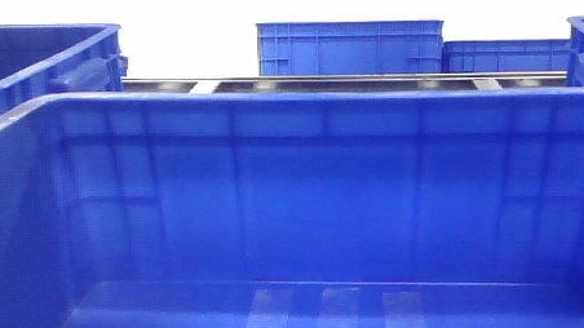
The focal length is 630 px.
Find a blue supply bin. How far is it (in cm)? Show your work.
Pixel: (399, 47)
Edges: (259, 50), (441, 46)
Span in pixels = sqrt((441 - 259)^2 + (50 - 46)^2) = 182 px
Actual span: about 42.0 cm
Distance = focal length * actual span / span in pixels = 630 * 42.0 / 182 = 145.4 cm
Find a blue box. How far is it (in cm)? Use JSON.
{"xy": [496, 56], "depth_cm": 179.4}
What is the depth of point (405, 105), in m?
0.460
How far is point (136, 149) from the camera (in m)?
0.484
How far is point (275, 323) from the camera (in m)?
0.481
